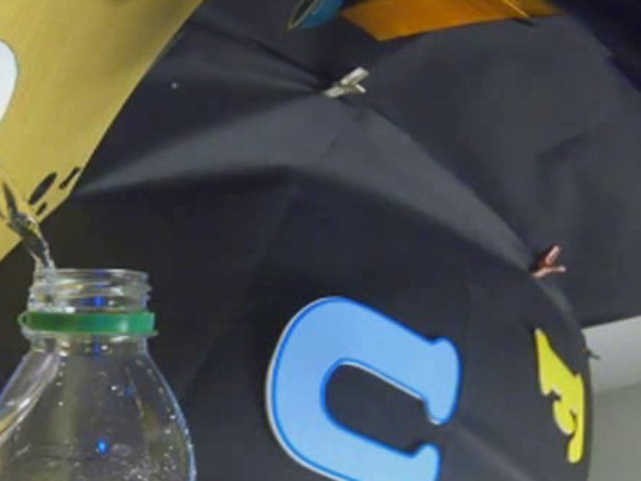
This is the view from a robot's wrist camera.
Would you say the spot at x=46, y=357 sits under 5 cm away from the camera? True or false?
false
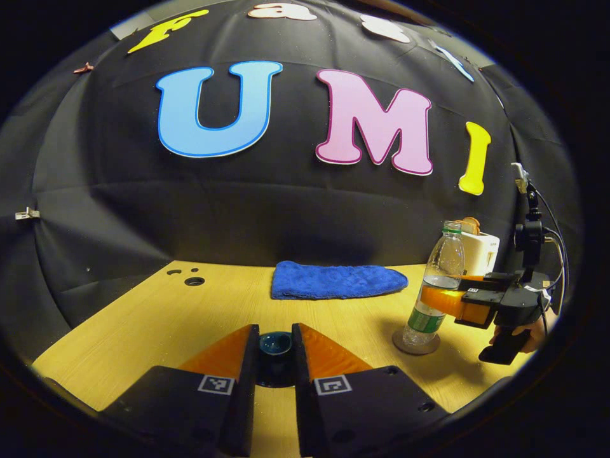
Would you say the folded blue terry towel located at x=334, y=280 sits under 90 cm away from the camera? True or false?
true
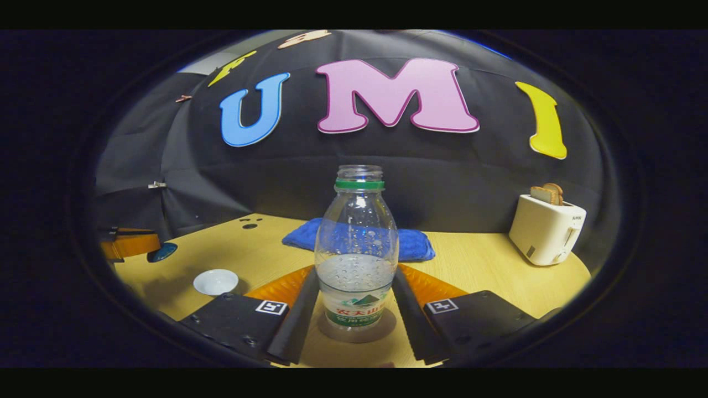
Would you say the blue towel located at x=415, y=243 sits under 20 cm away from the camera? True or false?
false
